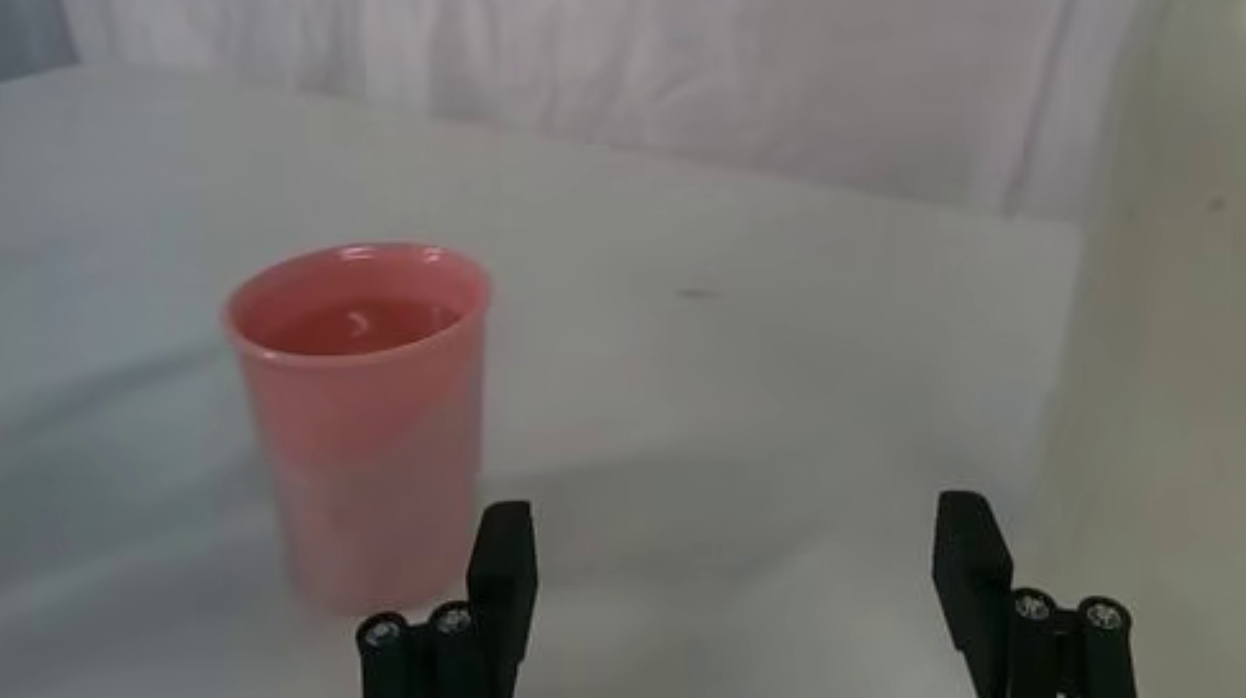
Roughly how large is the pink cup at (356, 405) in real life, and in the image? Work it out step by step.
True span ≈ 10.1 cm
Opposite edges: (356, 246), (356, 612)
Apparent span = 612 − 246 = 366 px
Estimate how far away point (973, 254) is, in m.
0.511
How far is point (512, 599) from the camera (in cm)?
15.6
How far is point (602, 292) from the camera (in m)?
0.458
